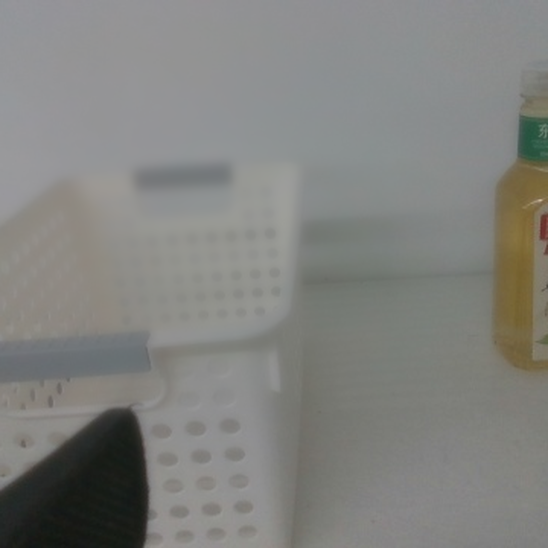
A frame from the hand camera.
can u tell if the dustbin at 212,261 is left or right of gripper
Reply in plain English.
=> To grasp the dustbin at 212,261, the jaws have to slide left.
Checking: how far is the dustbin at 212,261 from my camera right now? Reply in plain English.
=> Along the camera's viewing axis, the dustbin at 212,261 is 20.7 inches out.
